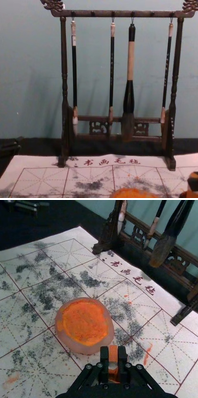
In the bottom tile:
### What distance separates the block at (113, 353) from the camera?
151 millimeters.

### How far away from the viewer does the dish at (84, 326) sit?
263 millimeters.

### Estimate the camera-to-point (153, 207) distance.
408 millimeters.

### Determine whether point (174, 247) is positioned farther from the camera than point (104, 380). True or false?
True.

